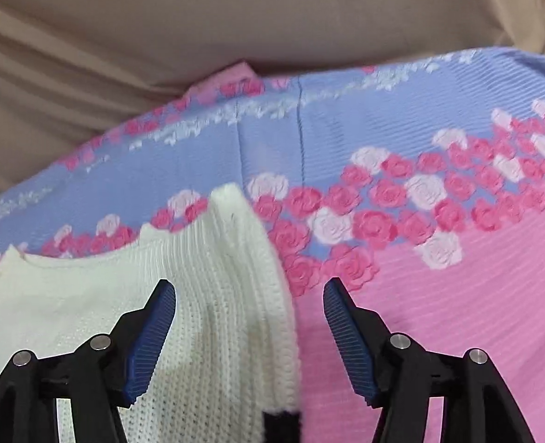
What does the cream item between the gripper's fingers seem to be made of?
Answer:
Ribbed or knitted fabric
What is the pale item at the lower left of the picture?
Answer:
It is a piece of cream ribbed cloth, possibly a garment or towel, lying rumpled.
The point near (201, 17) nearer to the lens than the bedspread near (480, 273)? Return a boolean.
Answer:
False
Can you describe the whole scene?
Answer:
A gripper with two dark blue and black fingers reaches over a rumpled piece of cream ribbed cloth. The cloth lies on a blue and pink bedspread printed with pink and white roses. Plain brownish-grey fabric fills the background at the top.
